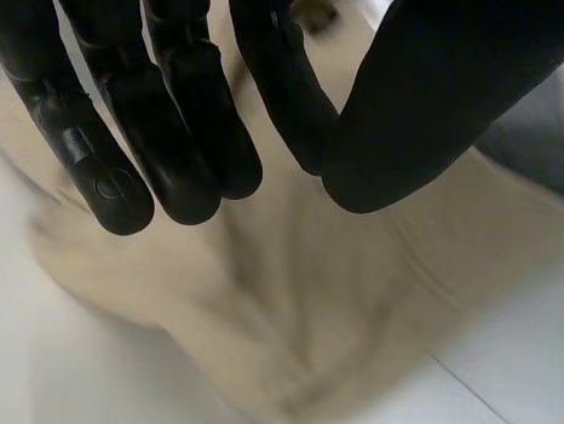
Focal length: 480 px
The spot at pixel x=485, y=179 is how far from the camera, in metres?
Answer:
~0.166 metres.
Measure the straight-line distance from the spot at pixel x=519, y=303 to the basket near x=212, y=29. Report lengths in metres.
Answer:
Not in the image.
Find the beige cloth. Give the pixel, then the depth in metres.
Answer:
x=340, y=298, 0.198 metres
